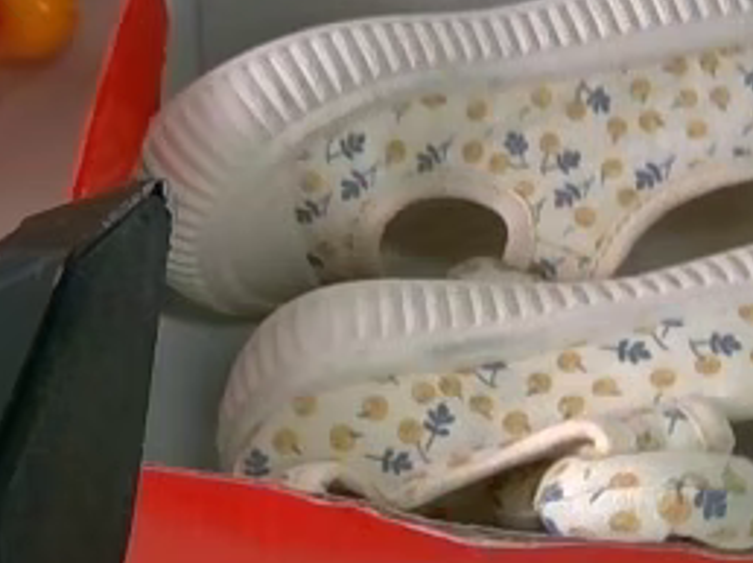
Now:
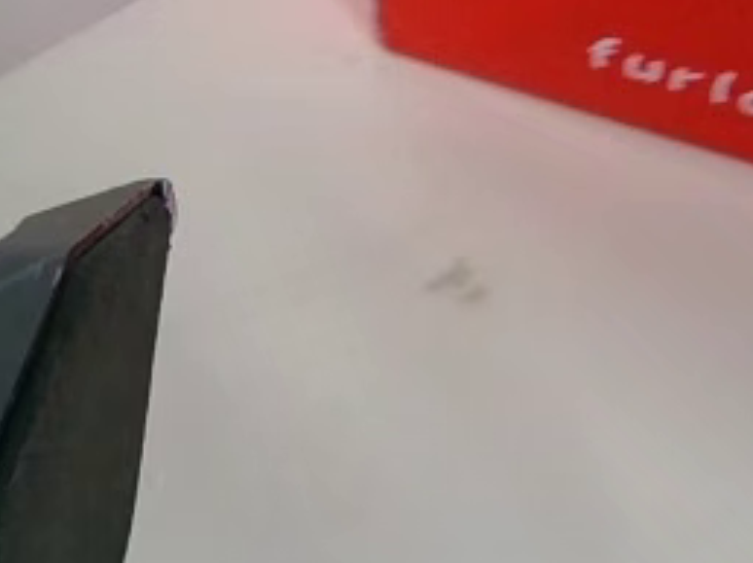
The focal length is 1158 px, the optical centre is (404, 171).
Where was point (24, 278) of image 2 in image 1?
on the gripper
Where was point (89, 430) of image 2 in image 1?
on the gripper
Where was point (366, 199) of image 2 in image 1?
out of view
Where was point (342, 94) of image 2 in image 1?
out of view
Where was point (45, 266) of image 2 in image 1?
on the gripper
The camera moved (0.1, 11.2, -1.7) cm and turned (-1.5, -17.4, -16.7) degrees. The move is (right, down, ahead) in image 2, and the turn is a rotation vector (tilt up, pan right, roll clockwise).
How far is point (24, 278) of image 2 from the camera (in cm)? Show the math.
In image 1: it moves with the camera, so can't triangulate
Depth ~ 7.7 cm
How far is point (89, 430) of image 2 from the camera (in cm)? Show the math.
In image 1: it moves with the camera, so can't triangulate
Depth ~ 7.7 cm
